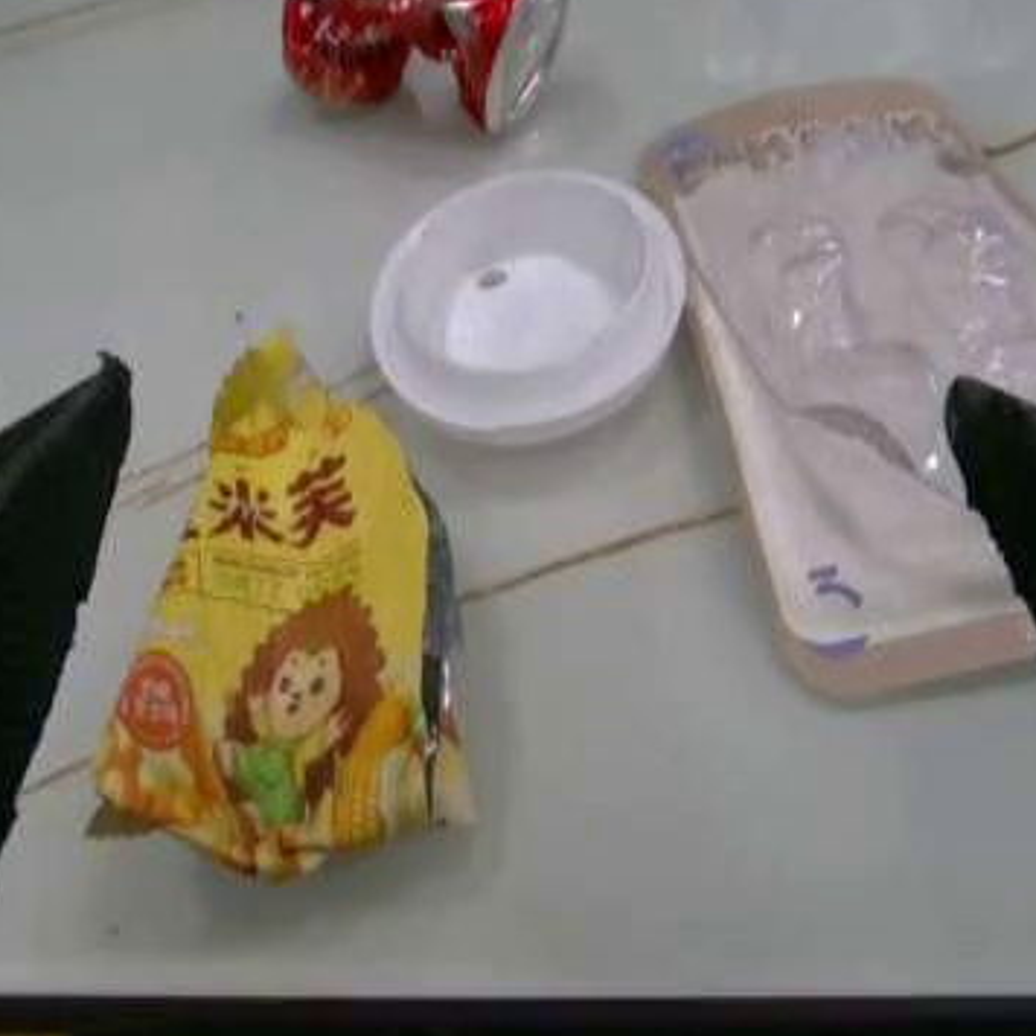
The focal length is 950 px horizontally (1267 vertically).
Compare the yellow wrapper with the white lid: which one is closer to the camera?
Answer: yellow wrapper
Check whether the white lid measures more than 20 cm from side to side. Return a boolean.
Answer: false
I'd like to know the distance between the yellow wrapper near 266,737 and the white lid near 534,295. Measure in cm. A rough figure will do. Leave out the unit.
Answer: 15
